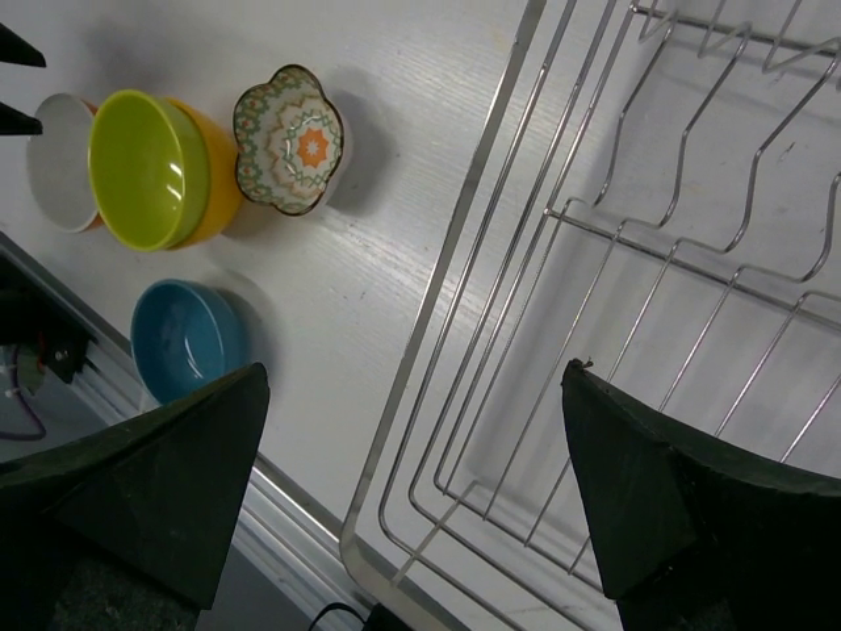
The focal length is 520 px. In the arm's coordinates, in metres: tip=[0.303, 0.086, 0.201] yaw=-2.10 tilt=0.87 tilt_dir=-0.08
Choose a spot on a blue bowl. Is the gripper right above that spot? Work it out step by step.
Blue bowl: pixel (188, 334)
Spot straight below the gripper: (566, 310)
Gap right in the picture: about -0.336 m
Gap up in the picture: about -0.038 m
Picture right, in the arm's axes = (cos(yaw), sin(yaw)) = (cos(-2.10), sin(-2.10)) = (-0.505, -0.863)
Picture up, in the arm's axes = (-sin(yaw), cos(yaw)) = (0.863, -0.505)
Move = gap right * picture right + gap up * picture up = -0.336 * (-0.505, -0.863) + (-0.038) * (0.863, -0.505) = (0.137, 0.309) m
New position = tip + move = (0.303, 0.086) + (0.137, 0.309) = (0.440, 0.395) m
Length of the move = sqrt(0.137^2 + 0.309^2) = 0.338 m
Lined up (within 0.02 m)? 0.338 >= 0.02, so no
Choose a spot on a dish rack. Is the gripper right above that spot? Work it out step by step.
Dish rack: pixel (640, 229)
Spot straight below the gripper: (566, 310)
Gap right in the picture: about 0.040 m
Gap up in the picture: about 0.049 m
Picture right, in the arm's axes = (cos(yaw), sin(yaw)) = (cos(-2.10), sin(-2.10)) = (-0.505, -0.863)
Picture up, in the arm's axes = (-sin(yaw), cos(yaw)) = (0.863, -0.505)
Move = gap right * picture right + gap up * picture up = 0.040 * (-0.505, -0.863) + 0.049 * (0.863, -0.505) = (0.022, -0.059) m
New position = tip + move = (0.303, 0.086) + (0.022, -0.059) = (0.325, 0.027) m
Length of the move = sqrt(0.022^2 + (-0.059)^2) = 0.063 m
Lined up (within 0.02 m)? 0.063 >= 0.02, so no
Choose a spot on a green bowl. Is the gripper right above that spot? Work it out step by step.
Green bowl: pixel (147, 157)
Spot straight below the gripper: (566, 310)
Gap right in the picture: about -0.316 m
Gap up in the picture: about 0.111 m
Picture right, in the arm's axes = (cos(yaw), sin(yaw)) = (cos(-2.10), sin(-2.10)) = (-0.505, -0.863)
Picture up, in the arm's axes = (-sin(yaw), cos(yaw)) = (0.863, -0.505)
Move = gap right * picture right + gap up * picture up = -0.316 * (-0.505, -0.863) + 0.111 * (0.863, -0.505) = (0.255, 0.217) m
New position = tip + move = (0.303, 0.086) + (0.255, 0.217) = (0.558, 0.303) m
Length of the move = sqrt(0.255^2 + 0.217^2) = 0.335 m
Lined up (within 0.02 m)? 0.335 >= 0.02, so no
